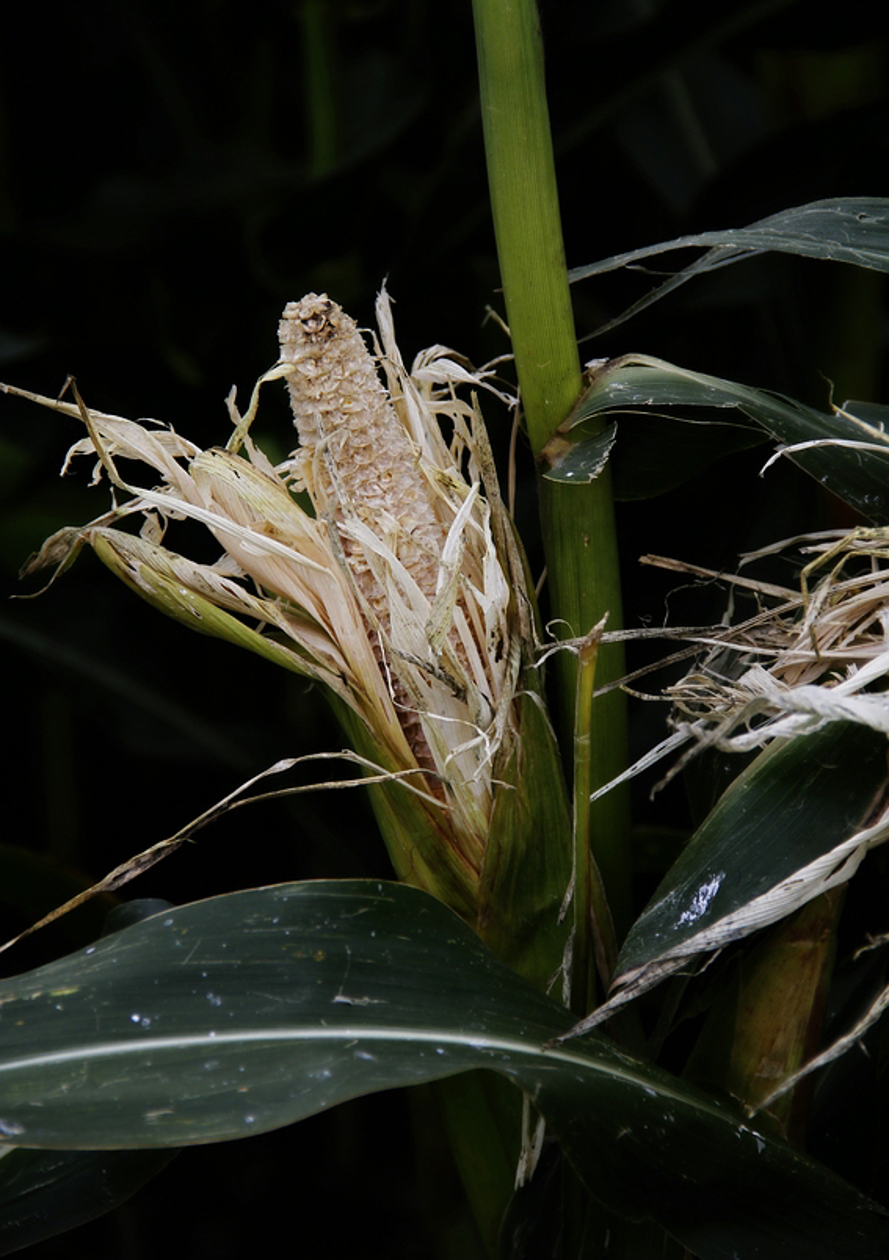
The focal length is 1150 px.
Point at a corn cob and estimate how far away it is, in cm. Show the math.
Pixel: (359, 467)
Endpoints: (312, 293), (439, 792)
Size in pixels = √((439 - 312)² + (792 - 293)²) = 515 px
True size ≈ 15.5 cm
Depth = focal length · true size / size in pixels = 1150 · 15.5 / 515 = 34.6 cm
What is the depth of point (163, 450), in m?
0.360
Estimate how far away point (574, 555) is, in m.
0.349
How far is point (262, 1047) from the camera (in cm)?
27.6
